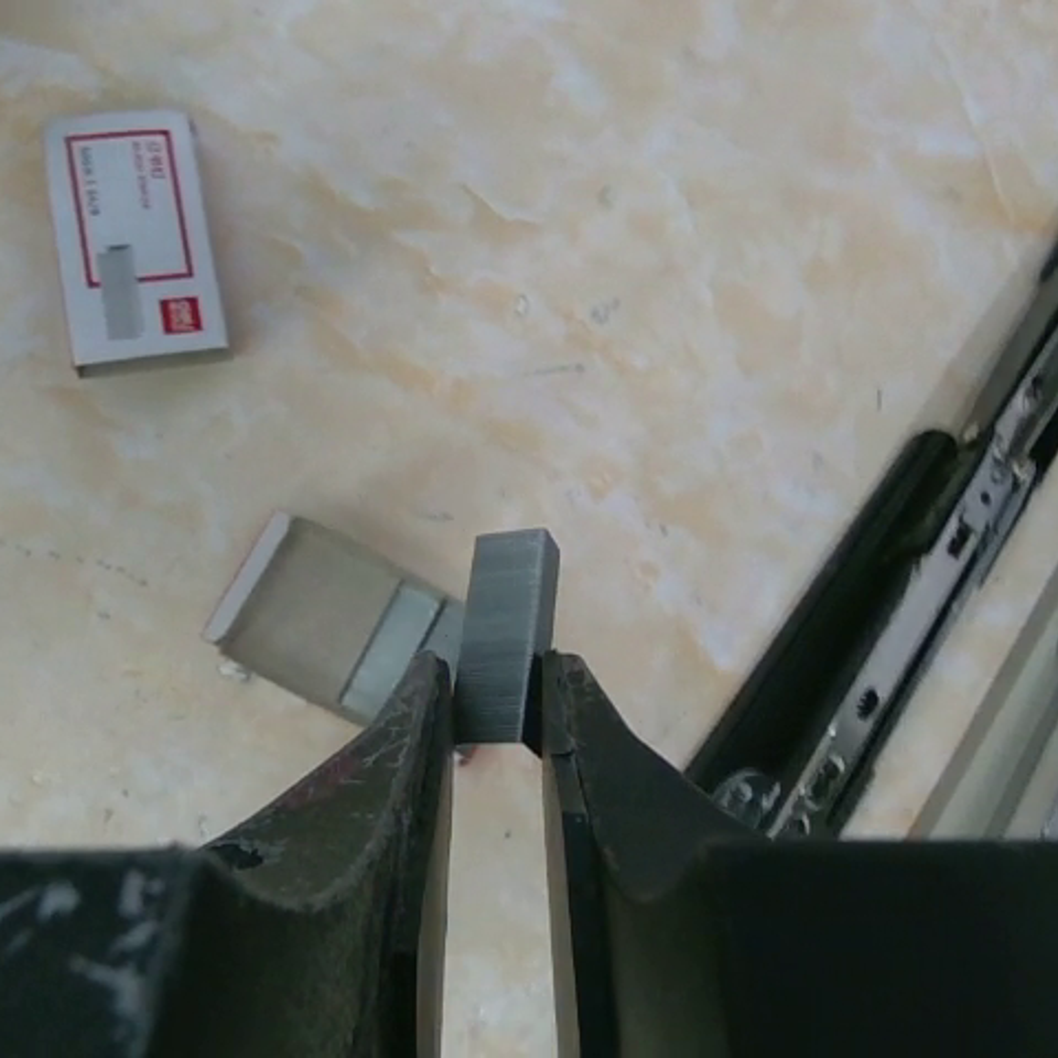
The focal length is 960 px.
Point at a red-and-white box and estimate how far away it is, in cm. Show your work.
Pixel: (139, 285)
Edge pixels: (57, 248), (206, 226)
Apparent size = √((206 - 57)² + (248 - 226)²) = 151 px
Real size ≈ 3.8 cm
Depth = focal length · real size / apparent size = 960 · 3.8 / 151 = 24.2 cm
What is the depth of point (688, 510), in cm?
27.8
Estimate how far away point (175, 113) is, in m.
0.256
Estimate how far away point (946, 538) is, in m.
0.260
